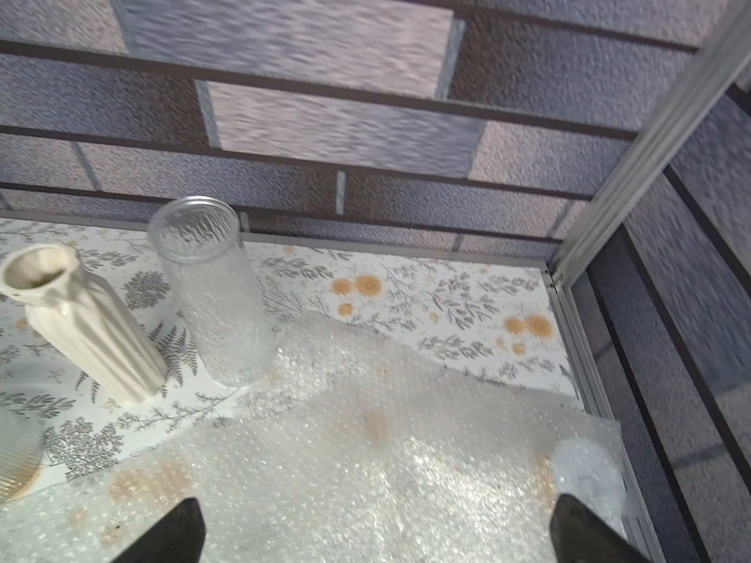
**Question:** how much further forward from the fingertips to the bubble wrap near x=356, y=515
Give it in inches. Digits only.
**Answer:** 6.9

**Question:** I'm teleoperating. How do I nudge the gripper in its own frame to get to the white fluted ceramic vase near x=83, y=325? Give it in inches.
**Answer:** 9.5 to the left, 1.9 down and 7.5 forward

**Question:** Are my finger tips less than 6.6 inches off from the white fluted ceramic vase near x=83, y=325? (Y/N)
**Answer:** N

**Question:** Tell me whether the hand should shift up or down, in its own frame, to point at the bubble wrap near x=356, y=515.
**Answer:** down

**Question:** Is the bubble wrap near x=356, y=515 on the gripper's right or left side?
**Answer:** left

